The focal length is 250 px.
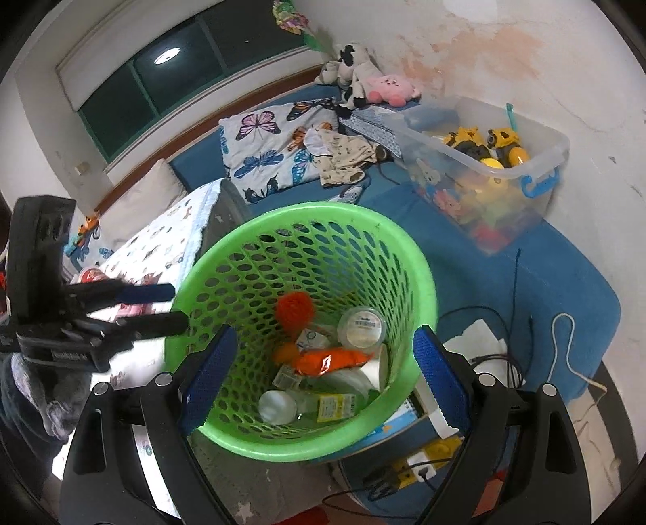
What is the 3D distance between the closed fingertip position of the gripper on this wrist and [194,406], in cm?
8.0

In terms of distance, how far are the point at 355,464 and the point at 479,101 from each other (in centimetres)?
94.1

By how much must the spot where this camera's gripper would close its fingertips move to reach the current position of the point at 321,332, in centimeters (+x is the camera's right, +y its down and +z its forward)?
(-0.7, 7.7, 25.5)

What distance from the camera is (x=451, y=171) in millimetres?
465

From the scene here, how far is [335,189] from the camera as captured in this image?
89.3 cm

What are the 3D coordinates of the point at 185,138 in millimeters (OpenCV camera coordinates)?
(-891, -775, 1263)

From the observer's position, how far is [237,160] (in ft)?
3.522

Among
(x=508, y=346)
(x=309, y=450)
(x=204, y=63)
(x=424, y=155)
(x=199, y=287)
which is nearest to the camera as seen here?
(x=309, y=450)

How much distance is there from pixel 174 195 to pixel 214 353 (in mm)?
1298

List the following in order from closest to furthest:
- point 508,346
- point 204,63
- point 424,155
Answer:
1. point 508,346
2. point 424,155
3. point 204,63

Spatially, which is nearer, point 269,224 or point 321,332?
point 269,224

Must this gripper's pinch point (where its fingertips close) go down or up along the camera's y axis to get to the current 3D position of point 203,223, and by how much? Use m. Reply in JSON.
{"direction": "up", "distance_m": 0.102}

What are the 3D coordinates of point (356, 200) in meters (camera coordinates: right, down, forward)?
(0.104, -0.196, 0.799)

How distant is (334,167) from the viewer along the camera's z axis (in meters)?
0.931

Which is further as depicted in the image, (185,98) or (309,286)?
(185,98)

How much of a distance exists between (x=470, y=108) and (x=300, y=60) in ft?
5.008

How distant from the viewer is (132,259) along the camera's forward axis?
1.498 ft

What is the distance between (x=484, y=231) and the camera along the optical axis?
462 millimetres

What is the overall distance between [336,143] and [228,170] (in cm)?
54.3

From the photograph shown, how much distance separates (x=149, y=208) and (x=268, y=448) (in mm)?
1327

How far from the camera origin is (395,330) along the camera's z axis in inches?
11.61

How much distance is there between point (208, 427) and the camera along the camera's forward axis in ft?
0.481

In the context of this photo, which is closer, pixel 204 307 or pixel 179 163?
pixel 204 307

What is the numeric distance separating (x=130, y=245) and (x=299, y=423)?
25.24 inches

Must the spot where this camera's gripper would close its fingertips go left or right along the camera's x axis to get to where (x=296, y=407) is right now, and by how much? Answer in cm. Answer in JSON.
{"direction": "left", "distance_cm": 3.2}

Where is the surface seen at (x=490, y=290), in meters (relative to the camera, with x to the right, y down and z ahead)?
(0.346, 0.062, 0.437)

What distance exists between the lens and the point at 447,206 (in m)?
0.560
